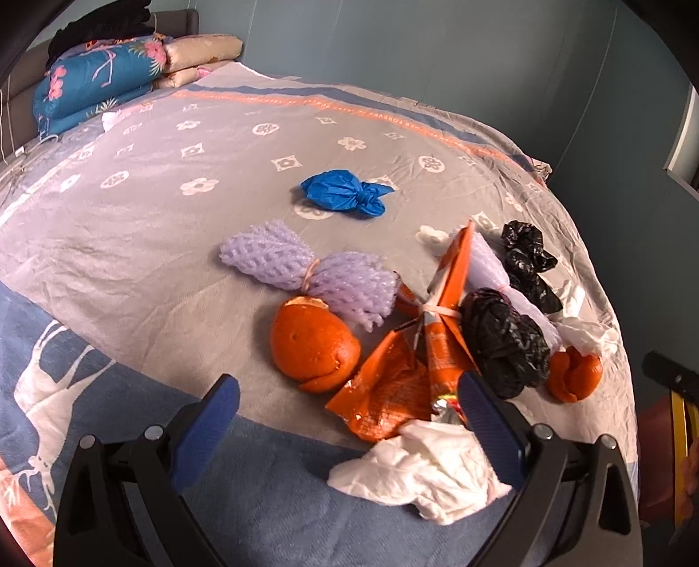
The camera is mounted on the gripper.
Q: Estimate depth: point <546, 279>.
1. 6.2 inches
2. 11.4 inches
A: 2
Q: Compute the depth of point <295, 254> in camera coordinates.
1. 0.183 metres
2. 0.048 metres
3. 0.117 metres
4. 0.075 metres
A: 1
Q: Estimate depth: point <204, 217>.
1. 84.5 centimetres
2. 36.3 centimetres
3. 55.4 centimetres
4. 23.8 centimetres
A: 4
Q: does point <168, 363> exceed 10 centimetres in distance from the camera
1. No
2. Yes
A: 2
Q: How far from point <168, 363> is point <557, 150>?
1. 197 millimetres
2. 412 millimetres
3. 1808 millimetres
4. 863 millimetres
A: 3
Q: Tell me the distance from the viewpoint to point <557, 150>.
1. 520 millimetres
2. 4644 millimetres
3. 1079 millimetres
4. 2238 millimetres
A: 3
